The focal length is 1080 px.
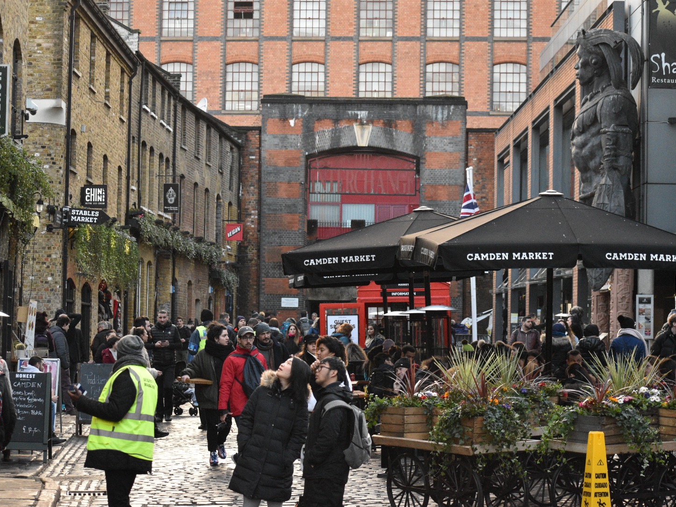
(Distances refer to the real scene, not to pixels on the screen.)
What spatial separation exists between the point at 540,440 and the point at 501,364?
2.29 feet

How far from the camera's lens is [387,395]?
10785mm

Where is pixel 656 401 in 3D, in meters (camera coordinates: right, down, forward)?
(2.48, 1.15, 8.41)

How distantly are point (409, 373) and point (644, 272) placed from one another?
42.5ft

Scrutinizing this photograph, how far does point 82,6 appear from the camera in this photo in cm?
2578

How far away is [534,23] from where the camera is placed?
55776 mm

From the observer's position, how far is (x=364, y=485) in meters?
11.0

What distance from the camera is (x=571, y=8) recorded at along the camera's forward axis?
31.0 meters

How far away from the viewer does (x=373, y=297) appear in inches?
1342

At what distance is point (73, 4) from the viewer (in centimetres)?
2517

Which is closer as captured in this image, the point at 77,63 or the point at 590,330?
the point at 590,330

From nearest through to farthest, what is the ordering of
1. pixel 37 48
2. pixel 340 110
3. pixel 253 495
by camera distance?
1. pixel 253 495
2. pixel 37 48
3. pixel 340 110

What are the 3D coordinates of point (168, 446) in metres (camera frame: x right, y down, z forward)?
(-2.24, 2.55, 14.31)

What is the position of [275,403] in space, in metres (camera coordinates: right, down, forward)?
(-0.42, 1.01, 7.26)

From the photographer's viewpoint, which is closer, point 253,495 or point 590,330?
point 253,495

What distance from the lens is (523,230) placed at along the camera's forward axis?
1012cm

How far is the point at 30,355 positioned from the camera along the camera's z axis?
16.2 metres

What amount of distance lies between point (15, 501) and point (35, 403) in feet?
10.2

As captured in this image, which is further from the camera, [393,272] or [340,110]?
[340,110]

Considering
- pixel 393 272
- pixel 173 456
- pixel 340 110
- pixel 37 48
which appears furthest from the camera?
pixel 340 110

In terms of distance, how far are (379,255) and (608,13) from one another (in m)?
14.1

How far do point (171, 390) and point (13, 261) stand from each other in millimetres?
4904

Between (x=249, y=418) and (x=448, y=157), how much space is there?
39787 millimetres
